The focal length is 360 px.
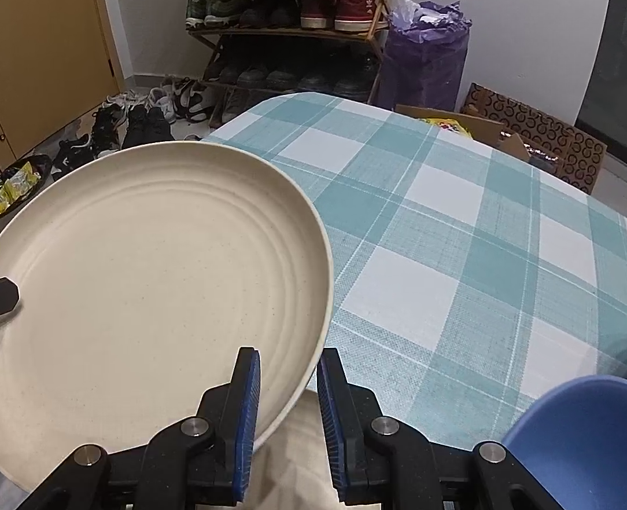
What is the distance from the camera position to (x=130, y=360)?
0.14 meters

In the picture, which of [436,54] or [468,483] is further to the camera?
[436,54]

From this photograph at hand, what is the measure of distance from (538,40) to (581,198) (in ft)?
2.40

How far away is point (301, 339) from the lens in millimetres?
133

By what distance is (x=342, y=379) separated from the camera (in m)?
0.10

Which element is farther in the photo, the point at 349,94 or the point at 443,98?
the point at 349,94

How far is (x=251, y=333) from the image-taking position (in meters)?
0.14

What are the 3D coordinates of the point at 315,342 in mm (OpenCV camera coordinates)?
(1, 31, 123)

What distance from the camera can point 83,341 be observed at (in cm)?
14.2

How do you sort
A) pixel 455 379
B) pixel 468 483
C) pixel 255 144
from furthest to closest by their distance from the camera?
pixel 255 144 → pixel 455 379 → pixel 468 483

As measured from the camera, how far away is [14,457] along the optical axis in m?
0.09

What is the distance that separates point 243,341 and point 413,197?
257 mm

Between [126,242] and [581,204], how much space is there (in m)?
0.49

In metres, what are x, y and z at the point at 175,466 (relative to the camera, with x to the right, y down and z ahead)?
(-0.028, 0.043, 0.059)

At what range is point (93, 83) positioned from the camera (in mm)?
1500

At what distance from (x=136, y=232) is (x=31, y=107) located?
181.7 cm

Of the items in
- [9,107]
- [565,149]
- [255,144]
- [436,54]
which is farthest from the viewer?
[9,107]

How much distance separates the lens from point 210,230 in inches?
6.99

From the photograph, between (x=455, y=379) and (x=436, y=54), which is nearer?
(x=455, y=379)

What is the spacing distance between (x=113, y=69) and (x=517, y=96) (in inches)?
76.81

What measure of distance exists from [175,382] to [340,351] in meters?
0.13

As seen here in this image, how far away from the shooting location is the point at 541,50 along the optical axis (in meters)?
0.75

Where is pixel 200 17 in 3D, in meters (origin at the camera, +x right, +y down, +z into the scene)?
(-0.350, -0.783, 0.929)
